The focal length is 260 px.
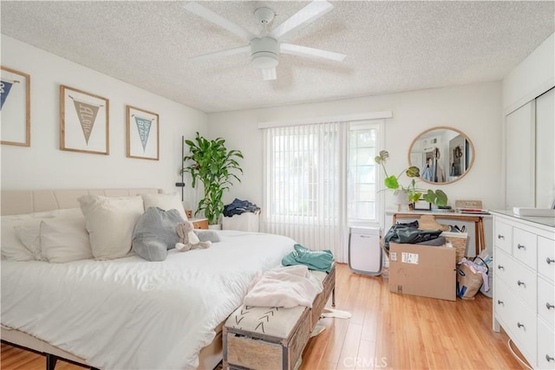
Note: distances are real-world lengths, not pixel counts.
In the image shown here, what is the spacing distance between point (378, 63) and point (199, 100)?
253 cm

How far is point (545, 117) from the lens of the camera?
2.33 metres

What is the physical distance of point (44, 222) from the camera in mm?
1884

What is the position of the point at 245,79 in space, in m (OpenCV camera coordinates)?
(-0.38, -1.26, 3.13)

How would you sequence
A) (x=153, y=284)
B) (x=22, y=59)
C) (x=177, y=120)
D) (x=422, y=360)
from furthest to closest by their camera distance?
(x=177, y=120)
(x=22, y=59)
(x=422, y=360)
(x=153, y=284)

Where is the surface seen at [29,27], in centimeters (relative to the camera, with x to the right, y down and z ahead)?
(-195, -124, 207)

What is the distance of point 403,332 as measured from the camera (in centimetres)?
209

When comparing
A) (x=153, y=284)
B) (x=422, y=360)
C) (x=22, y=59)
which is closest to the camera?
(x=153, y=284)

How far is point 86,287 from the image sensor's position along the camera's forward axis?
4.99 ft

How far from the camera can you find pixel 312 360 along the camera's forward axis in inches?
69.5

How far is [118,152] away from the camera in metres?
3.14

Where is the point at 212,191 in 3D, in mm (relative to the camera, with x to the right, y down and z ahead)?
(-1043, 97, 4184)

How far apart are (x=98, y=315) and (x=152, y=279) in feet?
1.04

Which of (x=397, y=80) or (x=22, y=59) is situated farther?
(x=397, y=80)

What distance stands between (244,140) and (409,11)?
9.98ft

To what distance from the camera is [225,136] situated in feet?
15.1

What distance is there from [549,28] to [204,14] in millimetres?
2613

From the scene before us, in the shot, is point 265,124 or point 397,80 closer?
point 397,80

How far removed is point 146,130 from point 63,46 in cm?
127

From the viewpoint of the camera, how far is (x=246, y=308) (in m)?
1.47

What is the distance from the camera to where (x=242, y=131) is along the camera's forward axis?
4.48 metres

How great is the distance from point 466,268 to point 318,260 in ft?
5.72

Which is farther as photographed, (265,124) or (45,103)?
(265,124)
